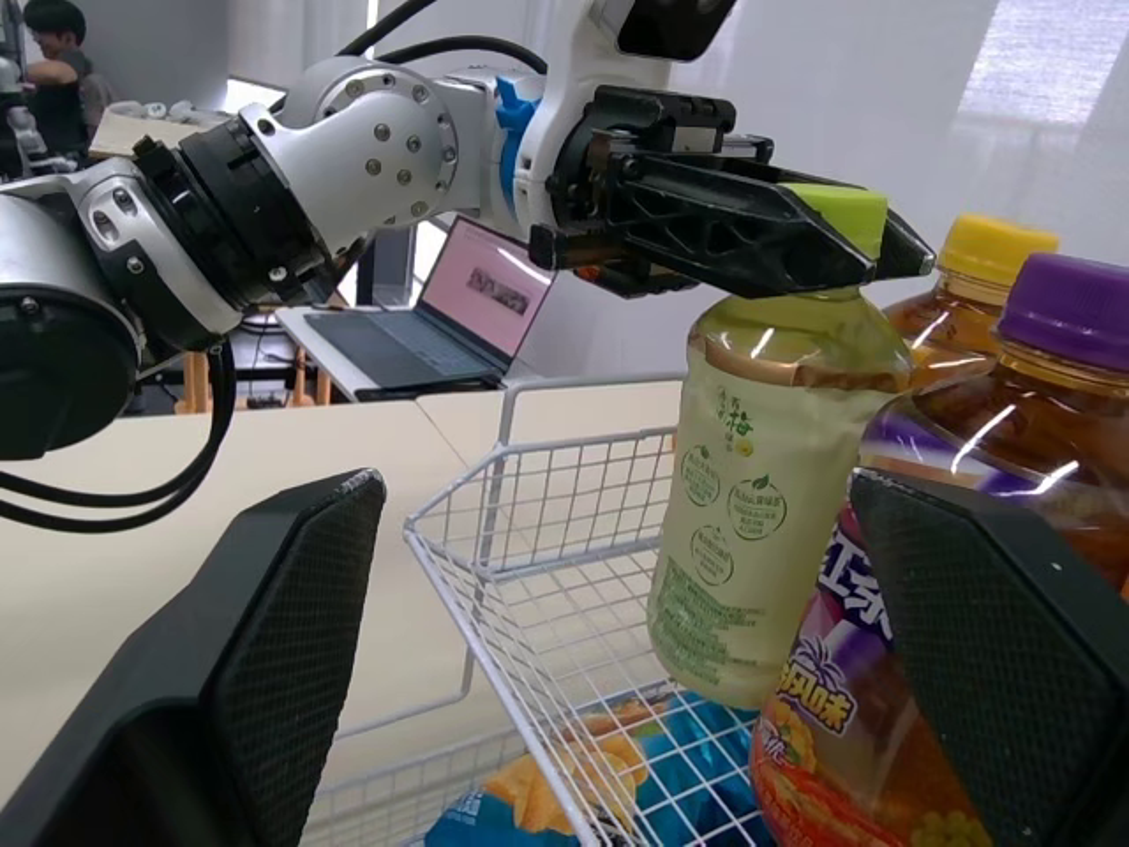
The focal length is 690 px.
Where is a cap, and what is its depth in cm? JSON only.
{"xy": [1068, 307], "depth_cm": 13.2}
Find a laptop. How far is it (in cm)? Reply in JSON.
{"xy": [394, 352], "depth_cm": 112.2}
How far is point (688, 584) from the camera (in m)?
0.223
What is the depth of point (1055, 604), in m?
0.064
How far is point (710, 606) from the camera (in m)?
0.218
